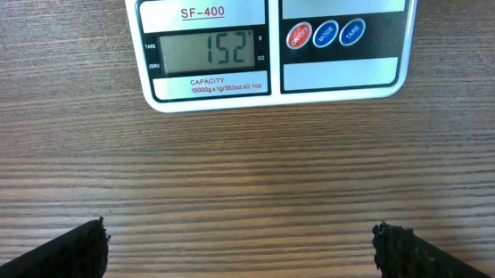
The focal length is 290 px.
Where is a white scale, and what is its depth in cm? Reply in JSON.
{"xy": [273, 38], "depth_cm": 15.5}
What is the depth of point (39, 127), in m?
0.187
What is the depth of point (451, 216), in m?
0.209
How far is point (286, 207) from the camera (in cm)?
20.5
